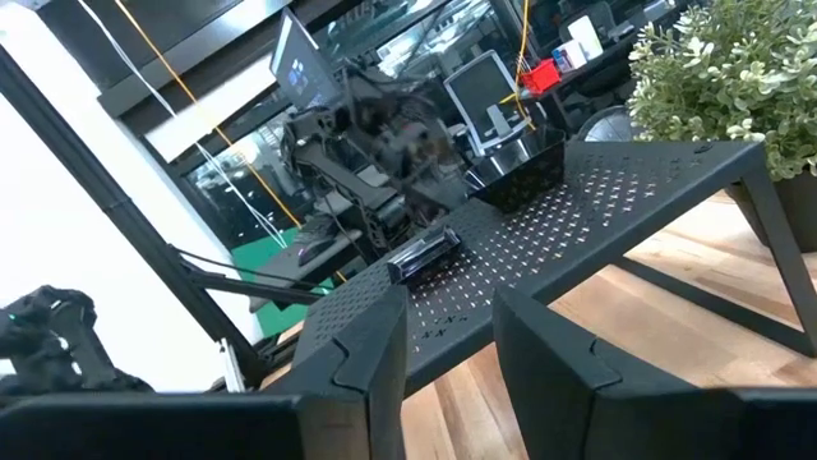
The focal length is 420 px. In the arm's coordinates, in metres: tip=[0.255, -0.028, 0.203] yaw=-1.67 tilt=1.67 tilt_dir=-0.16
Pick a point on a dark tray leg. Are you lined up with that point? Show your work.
Dark tray leg: at (716, 304)
Going straight down, the gripper lands: below the image
Offset right in the image ≈ 0.147 m
Offset up in the image ≈ 0.216 m
Image right, in the arm's axes = (cos(yaw), sin(yaw)) = (cos(-1.67), sin(-1.67)) = (-0.099, -0.995)
Image up, in the arm's axes = (-sin(yaw), cos(yaw)) = (0.995, -0.099)
Move = offset right · image right + offset up · image up = 0.147 · (-0.099, -0.995) + 0.216 · (0.995, -0.099) = (0.200, -0.168) m
Goal = tip + move = (0.255, -0.028) + (0.200, -0.168) = (0.455, -0.196) m
Length of the move = √(0.200² + (-0.168)²) = 0.261 m
Lined up (within 0.02 m)? 0.261 ≥ 0.02, so no
